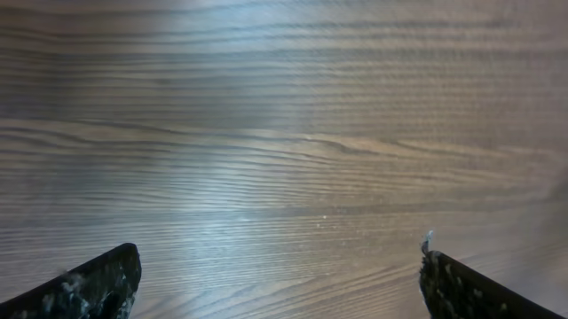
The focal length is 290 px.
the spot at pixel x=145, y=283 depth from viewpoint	25.0 cm
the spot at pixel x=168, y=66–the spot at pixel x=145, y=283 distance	18.6 cm
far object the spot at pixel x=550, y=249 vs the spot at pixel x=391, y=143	the spot at pixel x=550, y=249
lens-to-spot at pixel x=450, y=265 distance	8.1 cm
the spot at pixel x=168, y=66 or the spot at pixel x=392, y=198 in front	the spot at pixel x=168, y=66
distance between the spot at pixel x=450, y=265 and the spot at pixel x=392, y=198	23.4 cm
